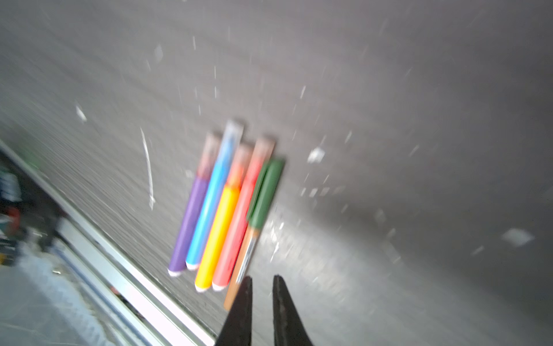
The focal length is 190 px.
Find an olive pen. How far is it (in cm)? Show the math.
Location: (271, 171)
Edge pixels: (225, 309), (275, 159)
Span in the image = √((275 - 225)² + (309 - 159)²) = 158 px
Real span ≈ 13.7 cm
Depth = focal length × real span / span in the image = 190 × 13.7 / 158 = 16.5 cm
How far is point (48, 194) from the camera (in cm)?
25.7
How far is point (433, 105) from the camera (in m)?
0.13
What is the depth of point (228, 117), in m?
0.18
